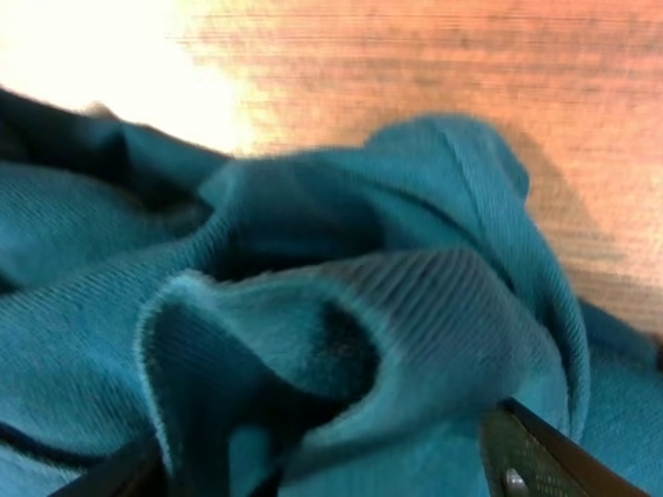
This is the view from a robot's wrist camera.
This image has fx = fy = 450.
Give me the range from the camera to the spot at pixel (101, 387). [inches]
3.8
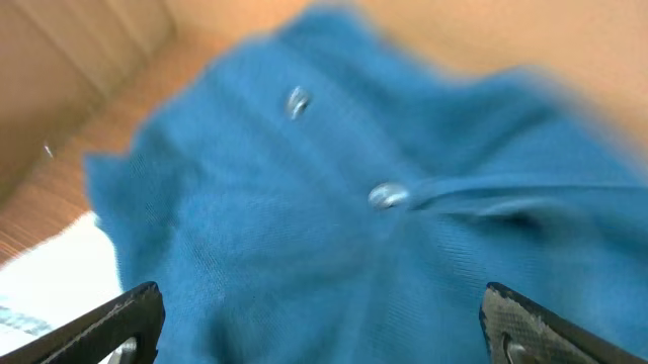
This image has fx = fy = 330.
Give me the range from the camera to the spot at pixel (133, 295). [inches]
3.2
